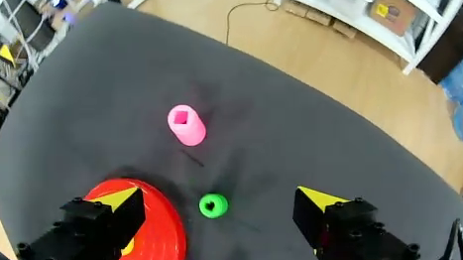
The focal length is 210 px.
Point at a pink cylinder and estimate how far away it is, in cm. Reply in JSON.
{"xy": [185, 126], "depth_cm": 24.1}
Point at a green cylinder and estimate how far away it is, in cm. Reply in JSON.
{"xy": [212, 206], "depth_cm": 21.3}
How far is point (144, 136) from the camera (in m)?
0.298
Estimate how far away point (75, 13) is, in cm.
173.0
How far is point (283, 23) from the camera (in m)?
1.308
